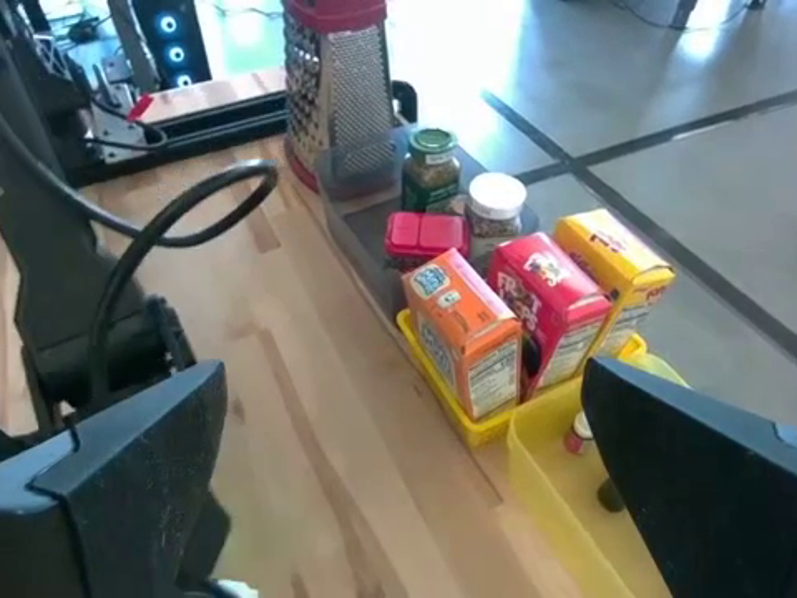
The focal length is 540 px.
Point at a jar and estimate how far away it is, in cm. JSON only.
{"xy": [430, 163], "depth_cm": 47.5}
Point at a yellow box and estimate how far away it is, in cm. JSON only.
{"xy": [626, 268], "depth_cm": 34.0}
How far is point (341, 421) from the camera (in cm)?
41.9
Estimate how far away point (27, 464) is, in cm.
6.4
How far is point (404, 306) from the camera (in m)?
0.451
